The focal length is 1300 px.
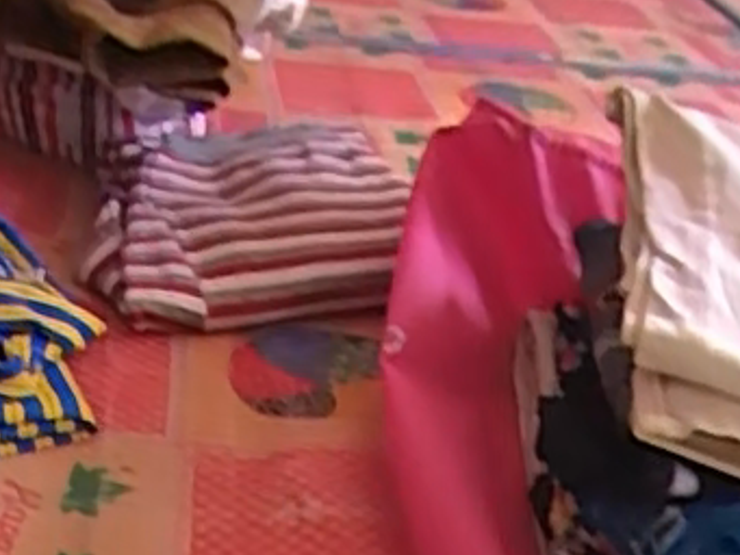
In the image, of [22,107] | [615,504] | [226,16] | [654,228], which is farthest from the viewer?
[22,107]

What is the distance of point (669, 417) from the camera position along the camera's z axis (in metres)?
0.52

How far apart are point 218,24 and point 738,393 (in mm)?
440

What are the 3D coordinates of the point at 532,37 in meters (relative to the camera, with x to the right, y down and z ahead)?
(0.174, -0.259, 1.422)

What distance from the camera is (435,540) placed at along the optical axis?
626 mm

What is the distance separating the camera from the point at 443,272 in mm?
757

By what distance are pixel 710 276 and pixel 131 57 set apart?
0.41 meters

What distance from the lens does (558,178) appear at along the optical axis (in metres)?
0.79

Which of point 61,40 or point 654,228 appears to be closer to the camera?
point 654,228

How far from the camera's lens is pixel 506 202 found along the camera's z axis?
819 millimetres

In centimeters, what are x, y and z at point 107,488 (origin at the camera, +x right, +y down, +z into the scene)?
(-13.0, 10.5, 63.5)

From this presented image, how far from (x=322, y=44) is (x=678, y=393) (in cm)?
88.5

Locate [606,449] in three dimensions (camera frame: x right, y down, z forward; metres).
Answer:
(0.097, 0.072, 0.554)

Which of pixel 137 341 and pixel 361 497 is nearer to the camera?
pixel 361 497

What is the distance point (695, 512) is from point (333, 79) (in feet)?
2.80

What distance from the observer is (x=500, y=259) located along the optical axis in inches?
34.70

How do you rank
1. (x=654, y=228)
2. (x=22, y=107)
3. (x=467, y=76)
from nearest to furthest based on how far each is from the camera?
1. (x=654, y=228)
2. (x=22, y=107)
3. (x=467, y=76)

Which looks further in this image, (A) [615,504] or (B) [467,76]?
(B) [467,76]

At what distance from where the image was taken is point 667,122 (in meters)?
0.66

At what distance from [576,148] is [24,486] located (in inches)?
14.24

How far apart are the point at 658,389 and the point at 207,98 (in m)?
0.40

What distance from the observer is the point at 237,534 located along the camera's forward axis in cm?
62.3

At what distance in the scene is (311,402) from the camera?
0.73 meters
